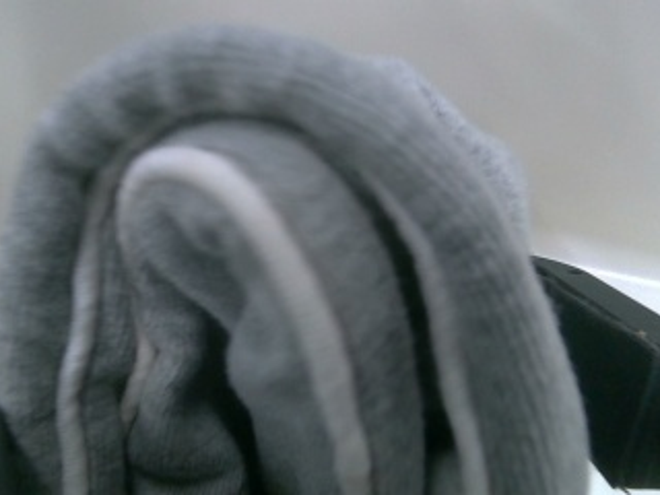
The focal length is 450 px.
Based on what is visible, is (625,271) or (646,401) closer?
(646,401)

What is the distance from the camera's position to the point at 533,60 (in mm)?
176

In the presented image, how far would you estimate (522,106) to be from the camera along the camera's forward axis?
0.554ft

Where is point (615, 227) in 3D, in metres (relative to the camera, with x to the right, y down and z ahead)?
(0.092, -0.006, 0.153)

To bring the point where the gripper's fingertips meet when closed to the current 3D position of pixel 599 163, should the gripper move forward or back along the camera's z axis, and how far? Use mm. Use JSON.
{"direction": "forward", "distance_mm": 48}

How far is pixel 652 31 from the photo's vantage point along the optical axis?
15.5 centimetres

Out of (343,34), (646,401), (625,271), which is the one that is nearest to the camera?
(646,401)

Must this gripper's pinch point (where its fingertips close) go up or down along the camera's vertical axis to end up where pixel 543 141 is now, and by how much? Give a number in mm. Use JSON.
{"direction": "up", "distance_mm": 44}

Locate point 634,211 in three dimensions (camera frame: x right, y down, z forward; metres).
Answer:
(0.099, -0.012, 0.155)

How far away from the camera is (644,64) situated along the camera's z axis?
0.531 feet

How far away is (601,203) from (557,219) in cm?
1.6

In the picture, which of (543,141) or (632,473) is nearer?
(632,473)

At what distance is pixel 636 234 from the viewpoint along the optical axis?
6.00 inches

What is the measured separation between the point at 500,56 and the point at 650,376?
14.3 cm

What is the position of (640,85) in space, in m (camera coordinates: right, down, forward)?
(0.108, -0.057, 0.167)

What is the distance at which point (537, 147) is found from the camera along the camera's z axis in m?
0.163

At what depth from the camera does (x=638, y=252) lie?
0.493 feet

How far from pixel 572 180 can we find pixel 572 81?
0.137 feet

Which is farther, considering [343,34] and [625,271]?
[343,34]

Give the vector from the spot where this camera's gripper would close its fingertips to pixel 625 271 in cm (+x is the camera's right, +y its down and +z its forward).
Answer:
(9.4, 0.1, 3.5)

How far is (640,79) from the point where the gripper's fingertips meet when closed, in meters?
0.138

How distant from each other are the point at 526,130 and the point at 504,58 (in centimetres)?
3.2

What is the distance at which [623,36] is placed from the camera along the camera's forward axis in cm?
16.3

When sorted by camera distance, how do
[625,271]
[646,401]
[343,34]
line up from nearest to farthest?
[646,401] < [625,271] < [343,34]

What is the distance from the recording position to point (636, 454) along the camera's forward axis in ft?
0.233

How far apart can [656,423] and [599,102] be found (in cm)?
13.6

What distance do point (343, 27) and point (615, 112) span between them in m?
0.104
